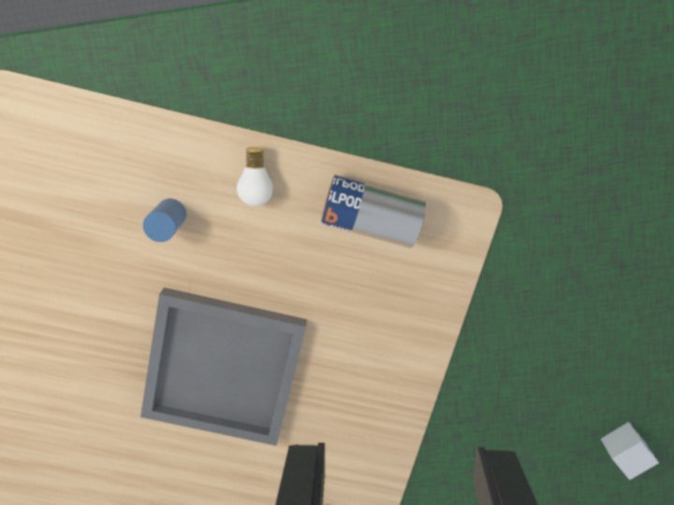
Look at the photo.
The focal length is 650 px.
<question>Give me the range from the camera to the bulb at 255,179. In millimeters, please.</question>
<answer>Roughly 410 millimeters from the viewpoint.</answer>
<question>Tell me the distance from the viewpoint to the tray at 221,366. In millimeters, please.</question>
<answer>Looks like 478 millimeters.</answer>
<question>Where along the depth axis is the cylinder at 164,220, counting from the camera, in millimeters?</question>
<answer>The depth is 410 millimeters.</answer>
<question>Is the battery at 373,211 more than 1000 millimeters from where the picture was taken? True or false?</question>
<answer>False.</answer>
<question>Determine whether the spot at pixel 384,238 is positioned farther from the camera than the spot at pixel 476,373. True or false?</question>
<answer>False.</answer>
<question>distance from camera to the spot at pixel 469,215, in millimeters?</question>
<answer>Somewhere near 436 millimeters.</answer>
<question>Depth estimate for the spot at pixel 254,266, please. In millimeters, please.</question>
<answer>Around 453 millimeters.</answer>
